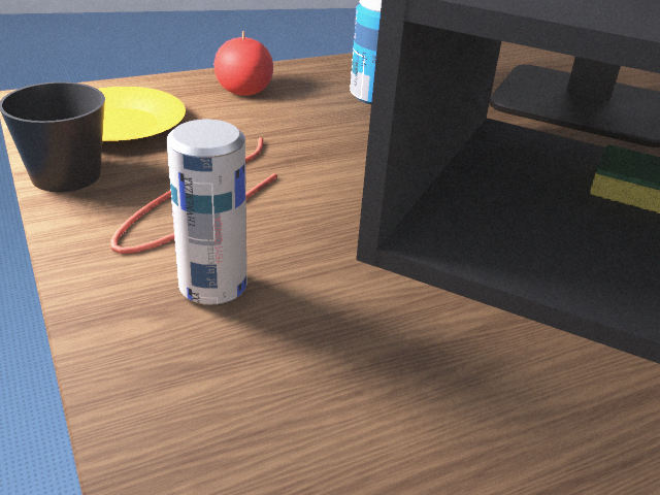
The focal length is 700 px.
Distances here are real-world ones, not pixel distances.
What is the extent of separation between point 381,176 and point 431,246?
0.084m

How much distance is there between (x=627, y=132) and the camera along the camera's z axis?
822 millimetres

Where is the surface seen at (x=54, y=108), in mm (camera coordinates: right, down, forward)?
(-269, -135, 683)

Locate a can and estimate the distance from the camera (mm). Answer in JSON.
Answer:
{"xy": [208, 209], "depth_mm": 483}

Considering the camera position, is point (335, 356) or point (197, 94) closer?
point (335, 356)

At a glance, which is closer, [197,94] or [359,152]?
[359,152]

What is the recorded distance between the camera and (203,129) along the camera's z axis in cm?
48.3

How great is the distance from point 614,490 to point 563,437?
0.043 meters

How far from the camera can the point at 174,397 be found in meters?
0.459

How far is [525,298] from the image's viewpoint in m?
0.538

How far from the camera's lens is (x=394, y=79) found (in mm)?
498

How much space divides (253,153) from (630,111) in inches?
18.94

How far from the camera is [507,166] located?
717 millimetres

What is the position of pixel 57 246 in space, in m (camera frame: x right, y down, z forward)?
(-0.229, 0.000, 0.588)

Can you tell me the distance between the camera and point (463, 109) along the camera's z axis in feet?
2.305

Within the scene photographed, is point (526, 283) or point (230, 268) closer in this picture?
point (230, 268)

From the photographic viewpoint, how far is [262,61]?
0.834m

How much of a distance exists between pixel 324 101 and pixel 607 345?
0.479 meters

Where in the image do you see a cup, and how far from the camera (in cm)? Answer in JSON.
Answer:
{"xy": [60, 142], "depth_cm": 62.2}
